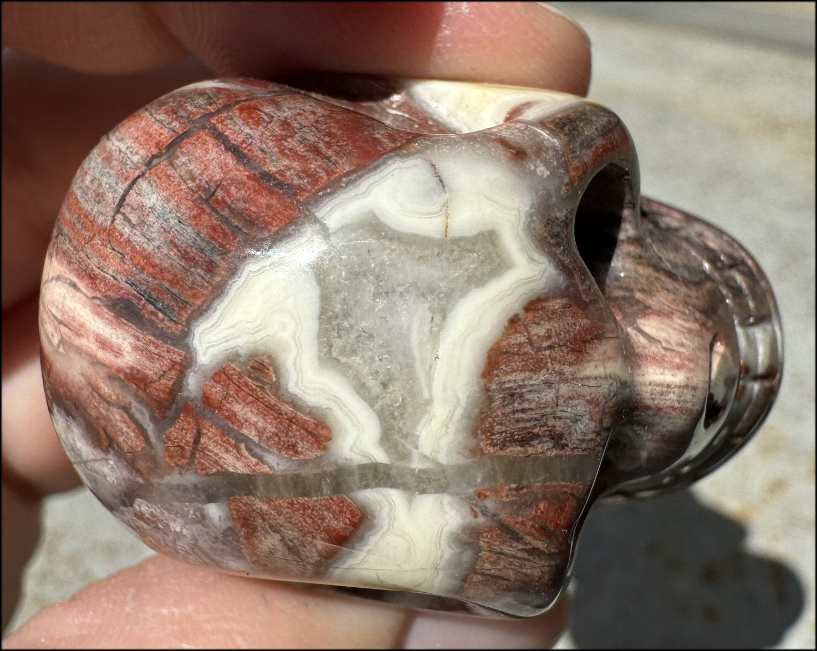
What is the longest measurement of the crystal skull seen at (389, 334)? 5.0 cm.
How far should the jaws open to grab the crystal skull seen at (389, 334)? 3.5 cm.
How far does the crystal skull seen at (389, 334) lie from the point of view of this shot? 8.3 cm.
